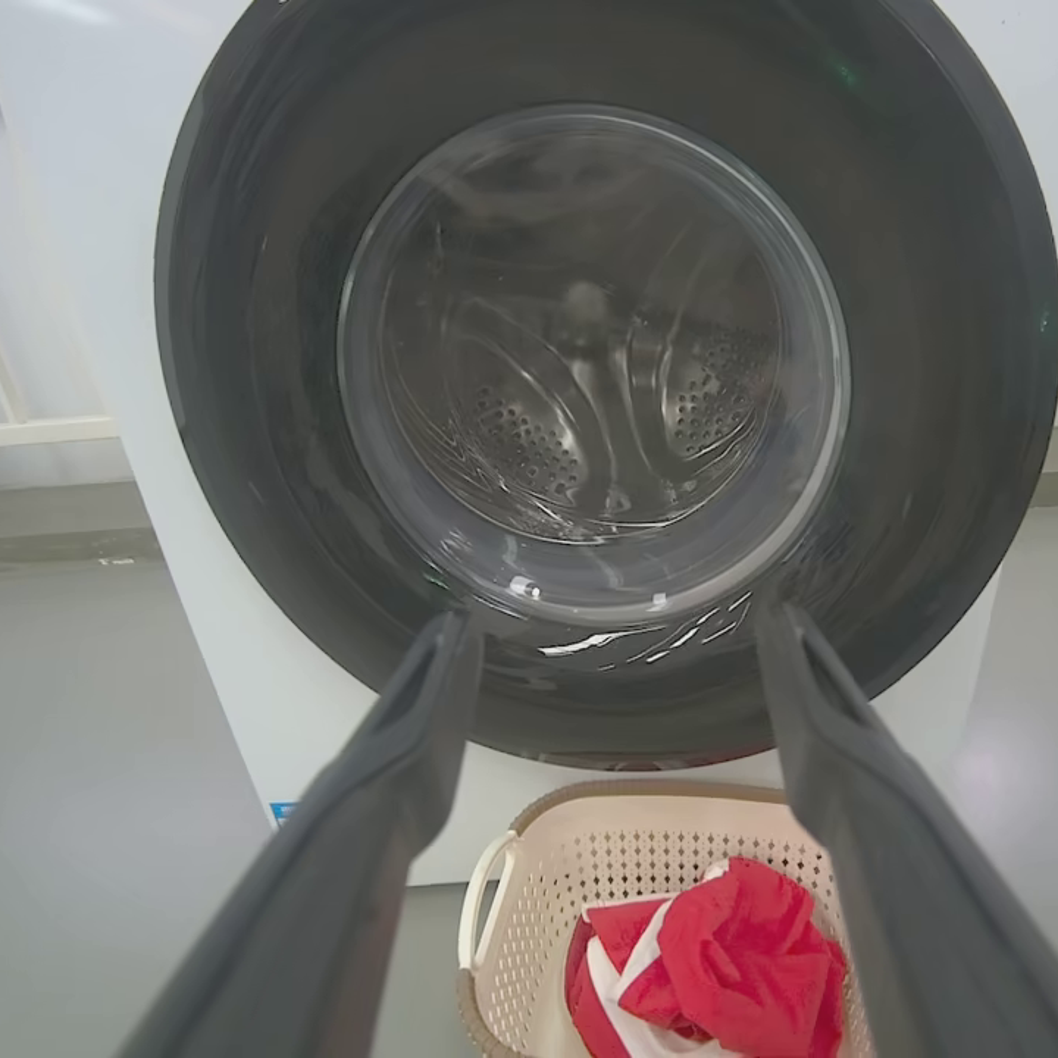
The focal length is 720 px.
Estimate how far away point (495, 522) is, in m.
0.52
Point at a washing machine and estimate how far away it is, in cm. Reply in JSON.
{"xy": [563, 276], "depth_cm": 45.2}
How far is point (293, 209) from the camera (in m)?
0.37
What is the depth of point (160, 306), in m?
0.38
